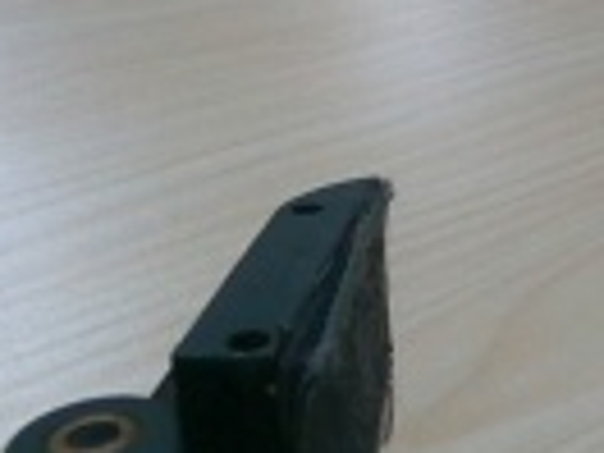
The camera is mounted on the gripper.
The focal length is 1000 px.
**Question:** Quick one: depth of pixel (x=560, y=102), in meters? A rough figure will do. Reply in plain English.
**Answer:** From the lens, pixel (x=560, y=102) is about 0.29 meters away.

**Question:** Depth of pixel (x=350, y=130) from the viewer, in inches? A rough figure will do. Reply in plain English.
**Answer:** In this image, the depth of pixel (x=350, y=130) is roughly 11 inches.

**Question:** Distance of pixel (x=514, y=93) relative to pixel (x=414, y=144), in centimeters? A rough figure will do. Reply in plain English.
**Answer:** From pixel (x=414, y=144) to pixel (x=514, y=93) it is 4 centimeters.

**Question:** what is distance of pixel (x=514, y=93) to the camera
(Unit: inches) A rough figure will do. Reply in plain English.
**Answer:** The camera sees pixel (x=514, y=93) at a depth of 12 inches.

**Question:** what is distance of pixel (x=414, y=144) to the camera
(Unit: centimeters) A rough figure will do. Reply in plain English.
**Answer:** The depth of pixel (x=414, y=144) is 28 centimeters.

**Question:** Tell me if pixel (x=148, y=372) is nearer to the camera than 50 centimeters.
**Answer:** Yes

